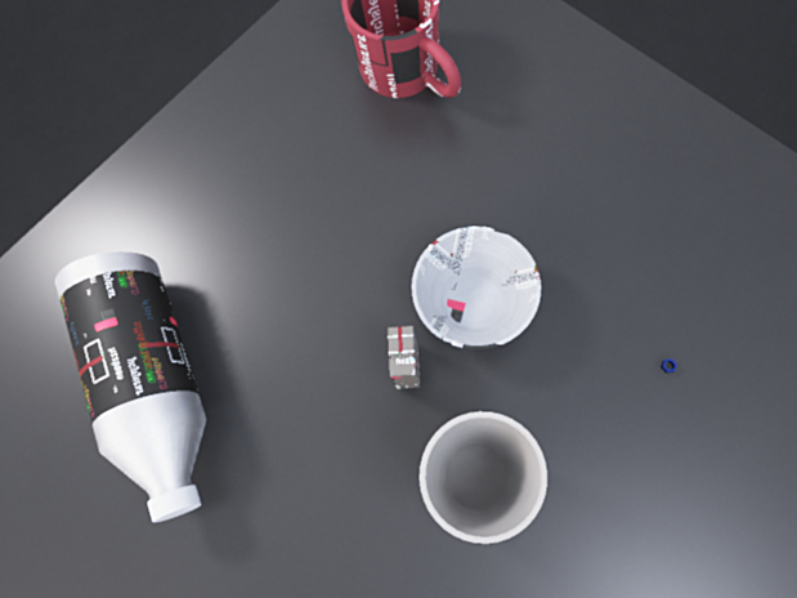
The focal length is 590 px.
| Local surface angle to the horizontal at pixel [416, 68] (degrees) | 88° |
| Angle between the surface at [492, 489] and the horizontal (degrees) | 0° |
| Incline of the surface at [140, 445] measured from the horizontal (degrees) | 30° |
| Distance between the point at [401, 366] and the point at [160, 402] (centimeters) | 16 cm |
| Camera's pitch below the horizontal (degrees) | 72° |
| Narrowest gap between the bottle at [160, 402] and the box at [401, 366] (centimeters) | 13 cm |
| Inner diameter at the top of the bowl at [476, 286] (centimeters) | 9 cm |
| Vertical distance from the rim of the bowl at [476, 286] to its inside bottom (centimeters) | 4 cm |
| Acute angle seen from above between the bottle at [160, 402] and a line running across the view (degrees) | 69° |
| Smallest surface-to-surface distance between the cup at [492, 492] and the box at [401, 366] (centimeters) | 5 cm |
